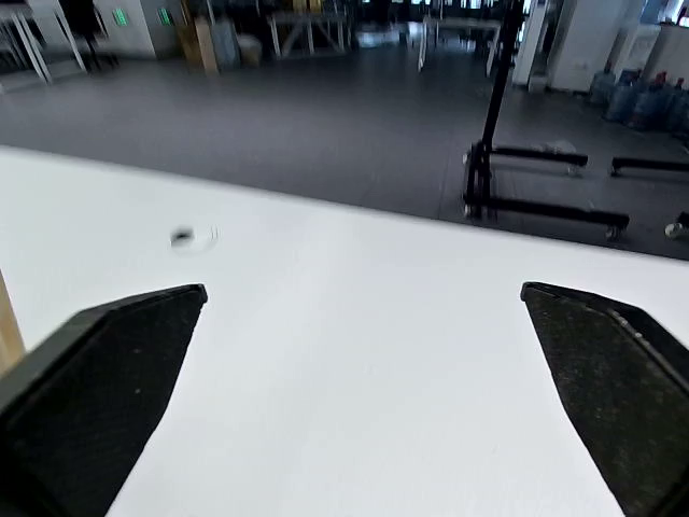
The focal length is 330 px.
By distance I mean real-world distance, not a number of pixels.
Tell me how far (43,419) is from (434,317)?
304mm

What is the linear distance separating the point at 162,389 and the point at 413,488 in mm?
194

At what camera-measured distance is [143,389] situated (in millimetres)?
71

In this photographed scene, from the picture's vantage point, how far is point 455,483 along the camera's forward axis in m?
0.214

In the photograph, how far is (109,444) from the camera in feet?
0.201

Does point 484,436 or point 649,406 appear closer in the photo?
point 649,406

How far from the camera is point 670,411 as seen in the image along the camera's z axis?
54 mm

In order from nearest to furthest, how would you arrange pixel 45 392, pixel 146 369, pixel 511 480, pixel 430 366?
pixel 45 392 → pixel 146 369 → pixel 511 480 → pixel 430 366

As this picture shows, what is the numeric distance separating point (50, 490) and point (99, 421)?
1.2cm

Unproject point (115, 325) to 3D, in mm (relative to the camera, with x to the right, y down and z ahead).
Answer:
(-47, 10, 65)

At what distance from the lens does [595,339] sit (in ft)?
0.227

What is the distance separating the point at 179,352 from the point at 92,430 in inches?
1.13

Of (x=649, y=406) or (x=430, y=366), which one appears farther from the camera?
(x=430, y=366)

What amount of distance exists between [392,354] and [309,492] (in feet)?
0.403

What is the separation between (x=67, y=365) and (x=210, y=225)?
0.447 m

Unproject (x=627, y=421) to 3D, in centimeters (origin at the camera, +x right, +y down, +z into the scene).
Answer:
(5.2, 2.8, 6.2)

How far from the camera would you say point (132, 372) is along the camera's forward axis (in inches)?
2.70

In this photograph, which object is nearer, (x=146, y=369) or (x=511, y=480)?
(x=146, y=369)

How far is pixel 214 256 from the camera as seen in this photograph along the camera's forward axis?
1.339ft

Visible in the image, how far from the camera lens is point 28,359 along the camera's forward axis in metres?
0.054

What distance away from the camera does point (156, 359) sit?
7.6cm

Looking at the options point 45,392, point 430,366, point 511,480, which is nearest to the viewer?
point 45,392

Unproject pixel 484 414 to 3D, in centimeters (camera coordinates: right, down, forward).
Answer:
(9.8, 10.5, 24.8)
